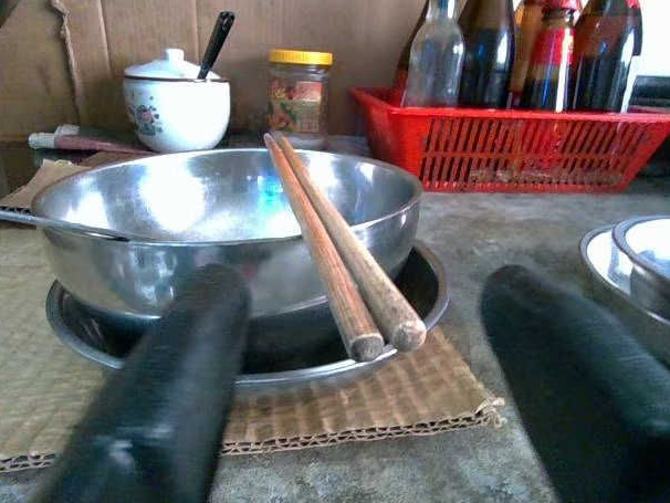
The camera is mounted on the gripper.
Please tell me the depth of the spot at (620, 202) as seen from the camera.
17.4 inches.
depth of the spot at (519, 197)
17.5 inches.
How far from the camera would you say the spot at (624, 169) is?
17.8 inches.
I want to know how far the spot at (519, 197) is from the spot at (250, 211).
12.4 inches.
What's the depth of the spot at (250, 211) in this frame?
9.1 inches.
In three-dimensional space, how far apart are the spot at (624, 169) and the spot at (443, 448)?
16.6 inches.
